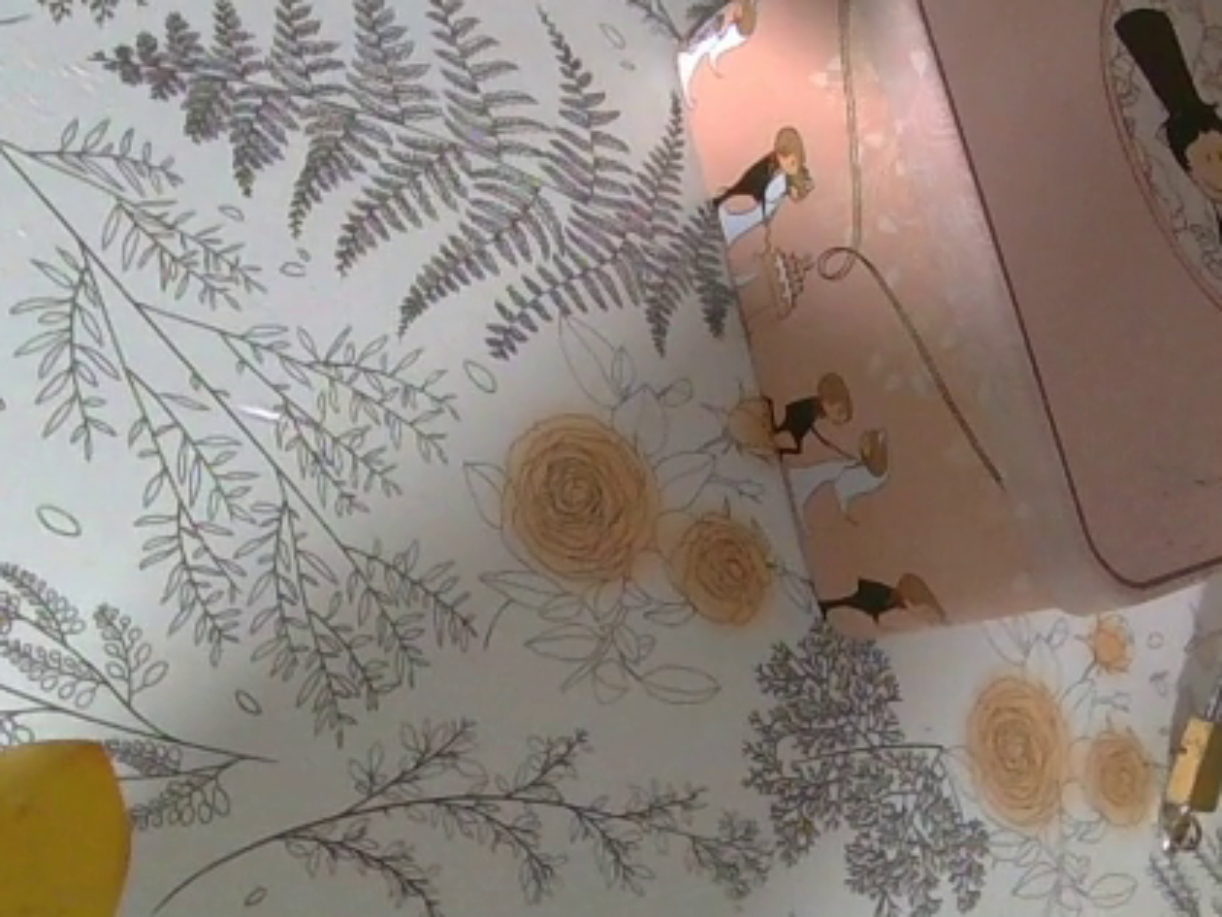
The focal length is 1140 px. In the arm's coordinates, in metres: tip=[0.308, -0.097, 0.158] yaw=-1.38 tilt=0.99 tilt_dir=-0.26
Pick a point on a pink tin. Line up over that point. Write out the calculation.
Pink tin: pixel (1118, 312)
Going straight down, the gripper lands at: (249, 822)
Error right in the picture ≈ 0.151 m
Error up in the picture ≈ 0.103 m
Picture right, in the arm's axes = (cos(yaw), sin(yaw)) = (cos(-1.38), sin(-1.38)) = (0.190, -0.982)
Picture up, in the arm's axes = (-sin(yaw), cos(yaw)) = (0.982, 0.190)
Move = error right × picture right + error up × picture up = 0.151 × (0.190, -0.982) + 0.103 × (0.982, 0.190) = (0.130, -0.129) m
New position = tip + move = (0.308, -0.097) + (0.130, -0.129) = (0.438, -0.226) m
Length of the move = √(0.130² + (-0.129)²) = 0.183 m
Already lined up (within 0.02 m)? 0.183 ≥ 0.02, so no
